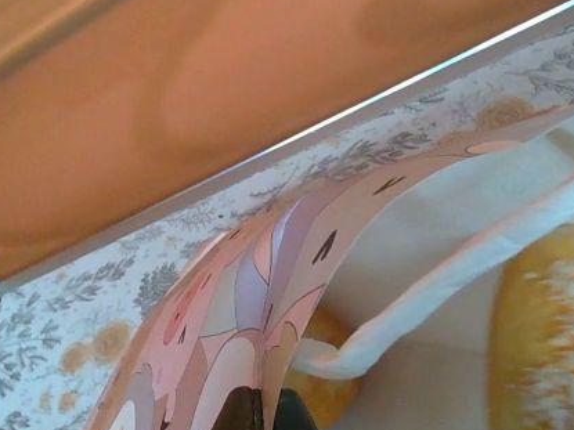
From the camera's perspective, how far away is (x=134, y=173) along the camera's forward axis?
52.0 cm

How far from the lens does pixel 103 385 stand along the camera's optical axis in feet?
1.39

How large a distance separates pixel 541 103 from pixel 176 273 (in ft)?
1.02

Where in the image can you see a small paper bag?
(226, 314)

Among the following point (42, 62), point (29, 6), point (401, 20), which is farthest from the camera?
point (401, 20)

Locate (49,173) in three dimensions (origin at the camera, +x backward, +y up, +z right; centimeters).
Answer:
(-50.0, 4.0, -22.6)

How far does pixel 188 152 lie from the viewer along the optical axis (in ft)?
1.69

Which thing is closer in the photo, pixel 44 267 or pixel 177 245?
pixel 177 245

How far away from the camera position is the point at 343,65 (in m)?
0.48

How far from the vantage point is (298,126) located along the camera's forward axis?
517 millimetres

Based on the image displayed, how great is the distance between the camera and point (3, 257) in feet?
1.87

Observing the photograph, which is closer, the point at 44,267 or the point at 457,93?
the point at 457,93

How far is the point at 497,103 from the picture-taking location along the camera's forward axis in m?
0.42

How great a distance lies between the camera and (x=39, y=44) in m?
0.41

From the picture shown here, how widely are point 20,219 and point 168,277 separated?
0.19 m

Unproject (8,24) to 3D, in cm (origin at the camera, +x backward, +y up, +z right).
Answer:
(-39.3, 14.3, -20.8)

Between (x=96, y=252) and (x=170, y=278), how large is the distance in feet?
0.36

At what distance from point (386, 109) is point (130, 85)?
217 millimetres
